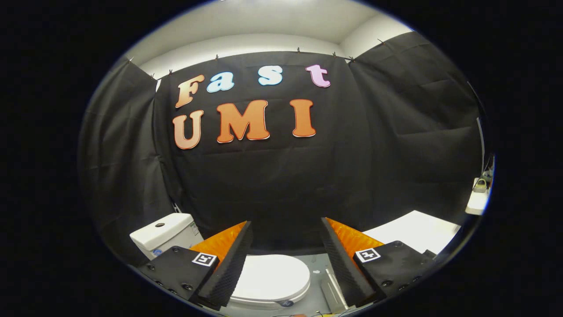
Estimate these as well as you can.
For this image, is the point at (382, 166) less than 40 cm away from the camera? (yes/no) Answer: No
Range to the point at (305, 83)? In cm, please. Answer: About 99.6 cm.
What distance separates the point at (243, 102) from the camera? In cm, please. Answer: About 97.0 cm.
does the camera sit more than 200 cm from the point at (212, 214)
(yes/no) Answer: No
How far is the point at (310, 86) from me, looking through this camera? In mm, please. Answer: 999 mm.
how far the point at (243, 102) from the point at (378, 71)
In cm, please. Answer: Around 128.3 cm, point to point.
